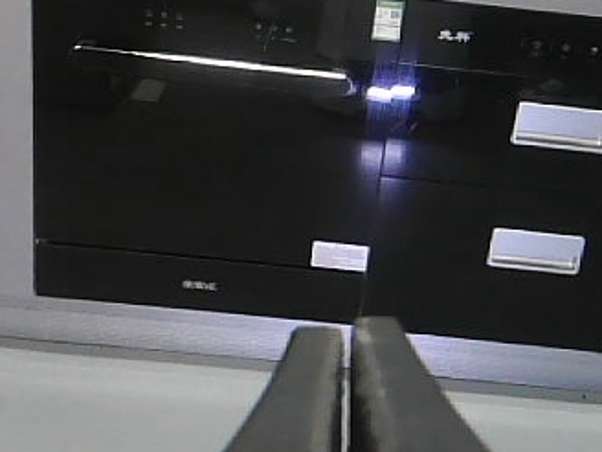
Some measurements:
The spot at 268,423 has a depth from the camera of 3.8 inches.
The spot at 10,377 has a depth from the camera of 63.8 inches.
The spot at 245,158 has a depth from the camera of 62.0 inches.
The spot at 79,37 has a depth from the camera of 58.5 inches.
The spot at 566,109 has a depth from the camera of 59.2 inches.
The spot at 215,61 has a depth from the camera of 58.6 inches.
